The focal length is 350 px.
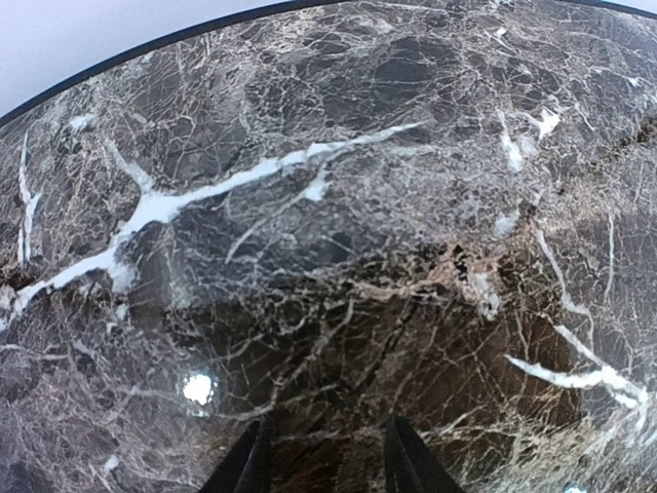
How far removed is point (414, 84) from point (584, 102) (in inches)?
3.55

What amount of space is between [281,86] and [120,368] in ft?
0.39

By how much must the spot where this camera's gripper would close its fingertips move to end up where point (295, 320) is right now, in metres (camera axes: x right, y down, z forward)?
(-0.010, -0.032, 0.013)

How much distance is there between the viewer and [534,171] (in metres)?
0.12

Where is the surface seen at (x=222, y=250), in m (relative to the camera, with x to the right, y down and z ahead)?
(-0.032, 0.001, 0.112)

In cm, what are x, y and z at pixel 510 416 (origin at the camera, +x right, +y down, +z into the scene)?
(6.3, 5.6, 9.5)

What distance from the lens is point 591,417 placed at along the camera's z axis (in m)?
0.09

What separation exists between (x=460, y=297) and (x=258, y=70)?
11.6 cm

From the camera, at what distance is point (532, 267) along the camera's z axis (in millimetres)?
108

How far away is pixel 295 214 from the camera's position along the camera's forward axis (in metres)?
0.12

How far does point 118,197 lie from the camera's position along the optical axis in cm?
11.8

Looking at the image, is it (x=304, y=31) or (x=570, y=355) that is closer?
(x=570, y=355)

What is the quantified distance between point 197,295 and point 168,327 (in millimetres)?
15

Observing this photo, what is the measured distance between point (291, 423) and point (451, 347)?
5.5 cm

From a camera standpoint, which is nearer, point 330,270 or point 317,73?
point 330,270

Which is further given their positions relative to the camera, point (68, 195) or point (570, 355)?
point (68, 195)

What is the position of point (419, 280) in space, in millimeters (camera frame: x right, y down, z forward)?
(31, 10, 108)

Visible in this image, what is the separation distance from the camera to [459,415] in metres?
0.10

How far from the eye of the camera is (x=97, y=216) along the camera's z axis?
11.7 cm

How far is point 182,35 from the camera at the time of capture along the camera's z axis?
0.467ft

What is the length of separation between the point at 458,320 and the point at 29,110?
0.741ft

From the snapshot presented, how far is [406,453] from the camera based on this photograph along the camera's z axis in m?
0.07

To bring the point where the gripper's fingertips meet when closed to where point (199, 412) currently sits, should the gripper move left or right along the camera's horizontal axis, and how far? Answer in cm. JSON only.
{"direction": "left", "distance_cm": 4.1}

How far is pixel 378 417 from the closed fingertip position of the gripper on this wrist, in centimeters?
1.6

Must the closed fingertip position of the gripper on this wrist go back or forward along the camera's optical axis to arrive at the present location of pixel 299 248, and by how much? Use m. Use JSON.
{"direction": "forward", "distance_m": 0.019}
